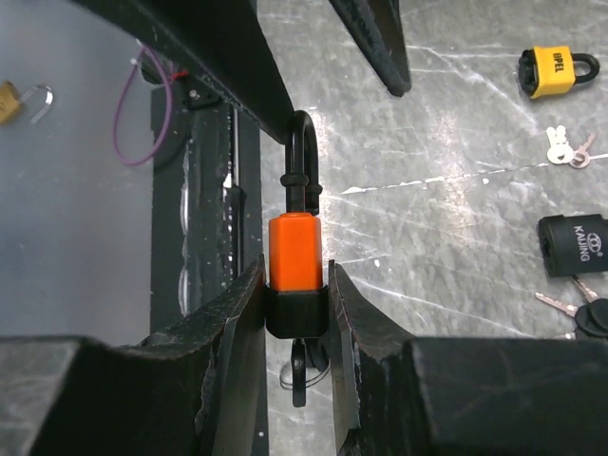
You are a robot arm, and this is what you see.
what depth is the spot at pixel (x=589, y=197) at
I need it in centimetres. Looks like 35.9 centimetres.
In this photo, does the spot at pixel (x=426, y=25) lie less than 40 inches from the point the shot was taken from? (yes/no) Yes
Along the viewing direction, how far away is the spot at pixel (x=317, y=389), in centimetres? 39.7 centimetres or so.
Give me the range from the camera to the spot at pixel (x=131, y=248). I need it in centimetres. Estimated at 50.0 centimetres.
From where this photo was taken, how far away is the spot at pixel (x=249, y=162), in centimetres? Approximately 48.1 centimetres.
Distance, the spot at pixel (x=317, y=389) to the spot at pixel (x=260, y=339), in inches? 12.3 inches or so.
